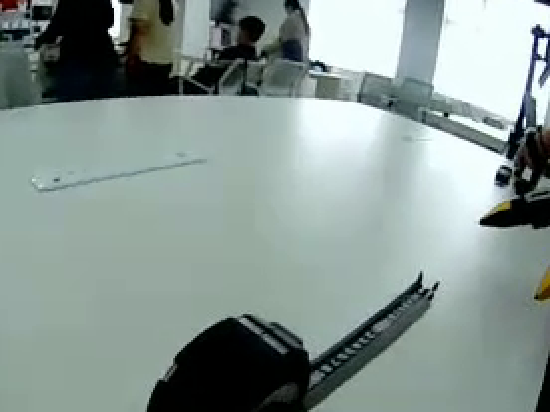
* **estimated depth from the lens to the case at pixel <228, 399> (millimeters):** 167
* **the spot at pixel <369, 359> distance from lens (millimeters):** 300
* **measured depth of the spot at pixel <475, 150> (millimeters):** 1304
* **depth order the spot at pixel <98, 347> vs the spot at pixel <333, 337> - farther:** spot at pixel <333, 337>
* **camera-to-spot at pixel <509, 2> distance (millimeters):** 4575
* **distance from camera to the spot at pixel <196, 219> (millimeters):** 467
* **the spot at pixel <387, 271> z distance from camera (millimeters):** 433
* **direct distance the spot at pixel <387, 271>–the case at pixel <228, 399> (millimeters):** 300
